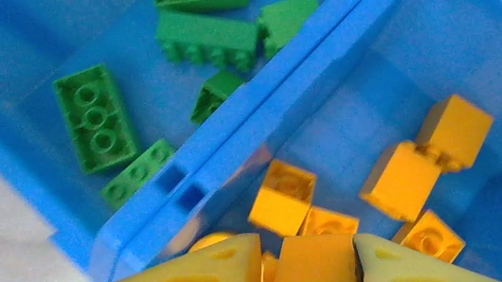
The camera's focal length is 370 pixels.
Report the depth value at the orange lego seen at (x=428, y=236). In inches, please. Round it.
~9 in.
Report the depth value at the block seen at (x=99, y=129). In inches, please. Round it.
~9 in.
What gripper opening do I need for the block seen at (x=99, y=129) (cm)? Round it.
~3 cm.
